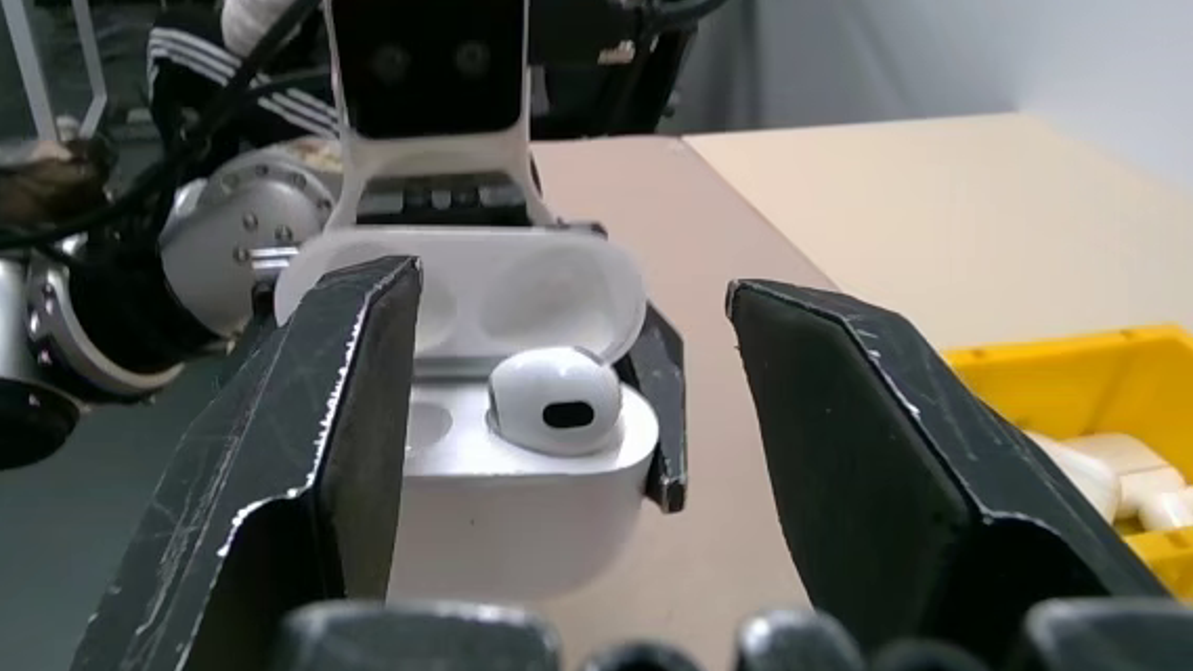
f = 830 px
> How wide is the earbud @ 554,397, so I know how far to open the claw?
0.8 inches.
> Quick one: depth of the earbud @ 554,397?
4.9 inches.
